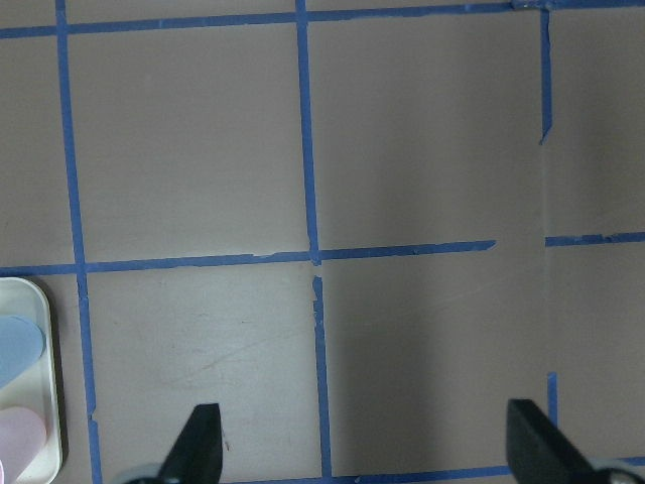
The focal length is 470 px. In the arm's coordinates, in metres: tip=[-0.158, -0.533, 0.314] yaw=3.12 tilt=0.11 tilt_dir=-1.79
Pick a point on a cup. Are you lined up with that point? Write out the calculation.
Cup: at (23, 433)
Going straight down, the gripper lands at: (333, 296)
Offset right in the image ≈ -0.303 m
Offset up in the image ≈ -0.122 m
Image right, in the arm's axes = (cos(yaw), sin(yaw)) = (cos(3.12), sin(3.12)) = (-1.000, 0.022)
Image up, in the arm's axes = (-sin(yaw), cos(yaw)) = (-0.022, -1.000)
Move = offset right × image right + offset up × image up = -0.303 × (-1.000, 0.022) + (-0.122) × (-0.022, -1.000) = (0.306, 0.115) m
New position = tip + move = (-0.158, -0.533) + (0.306, 0.115) = (0.148, -0.418) m
Distance to move = √(0.306² + 0.115²) = 0.327 m
Lined up (within 0.02 m)? 0.327 ≥ 0.02, so no
